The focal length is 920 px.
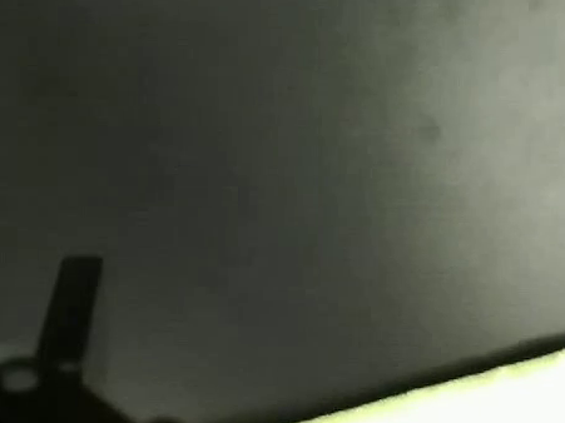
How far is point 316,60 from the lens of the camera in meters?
0.387

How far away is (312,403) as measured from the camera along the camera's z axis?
417 mm

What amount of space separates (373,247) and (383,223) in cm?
1.1

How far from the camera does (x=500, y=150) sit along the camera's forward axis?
0.412 metres

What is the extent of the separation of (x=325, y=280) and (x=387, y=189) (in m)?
0.048

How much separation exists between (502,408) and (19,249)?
0.225 metres

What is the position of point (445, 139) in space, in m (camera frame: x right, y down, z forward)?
(0.069, -0.032, 0.406)

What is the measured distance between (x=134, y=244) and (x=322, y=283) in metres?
0.084

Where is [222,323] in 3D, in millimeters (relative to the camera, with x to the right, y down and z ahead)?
(-27, 48, 401)

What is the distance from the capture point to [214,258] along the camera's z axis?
15.55 inches

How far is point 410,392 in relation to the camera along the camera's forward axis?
423mm

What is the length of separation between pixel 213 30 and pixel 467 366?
7.42 inches

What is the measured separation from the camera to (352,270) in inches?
16.10

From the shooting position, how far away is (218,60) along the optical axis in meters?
0.379

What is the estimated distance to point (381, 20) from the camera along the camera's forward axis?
39.0 cm

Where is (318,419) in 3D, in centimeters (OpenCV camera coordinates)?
(1.5, 9.1, 41.3)

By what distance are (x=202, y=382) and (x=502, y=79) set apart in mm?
185

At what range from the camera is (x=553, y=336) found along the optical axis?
1.420 feet
